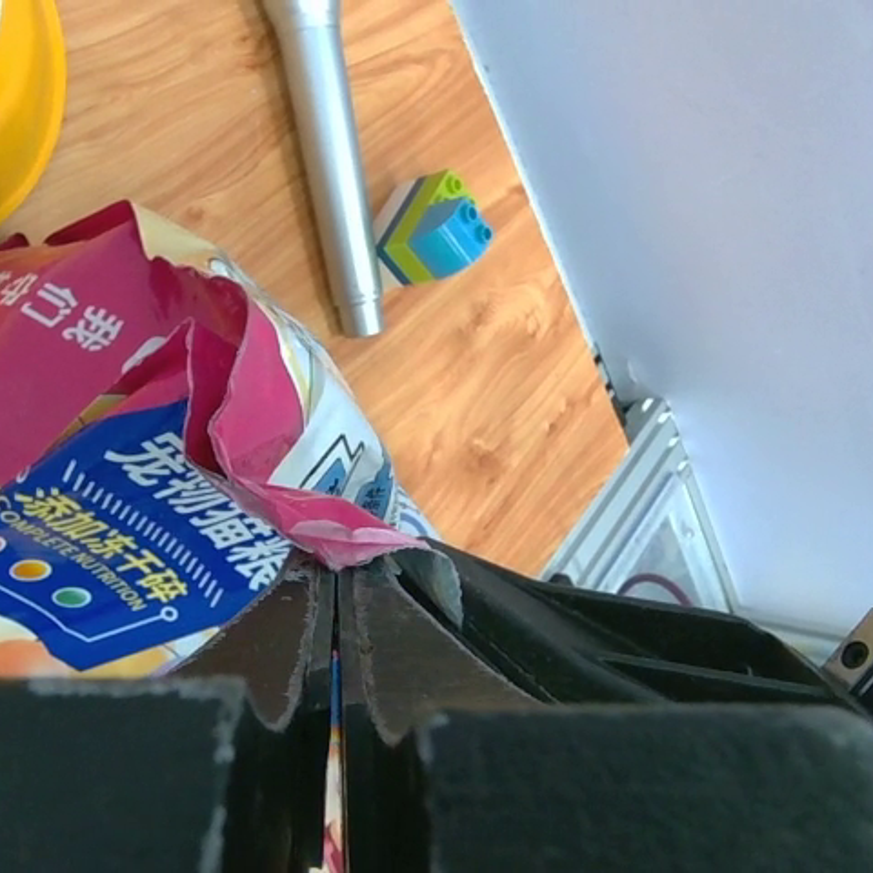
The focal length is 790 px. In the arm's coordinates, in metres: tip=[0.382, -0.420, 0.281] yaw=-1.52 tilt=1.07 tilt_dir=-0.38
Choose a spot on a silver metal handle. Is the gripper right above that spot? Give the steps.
Silver metal handle: at (359, 295)
Going straight down, the gripper lands at: (156, 512)
Gap right in the image ~ 0.200 m
Gap up in the image ~ 0.114 m
Image right, in the arm's axes = (cos(yaw), sin(yaw)) = (cos(-1.52), sin(-1.52)) = (0.051, -0.999)
Image up, in the arm's axes = (-sin(yaw), cos(yaw)) = (0.999, 0.051)
Move = gap right * image right + gap up * image up = 0.200 * (0.051, -0.999) + 0.114 * (0.999, 0.051) = (0.124, -0.194) m
Target = tip + move = (0.382, -0.420) + (0.124, -0.194) = (0.506, -0.614) m
Distance to move = sqrt(0.124**2 + (-0.194)**2) = 0.230 m
Lined up (within 0.02 m)? 0.230 >= 0.02, so no
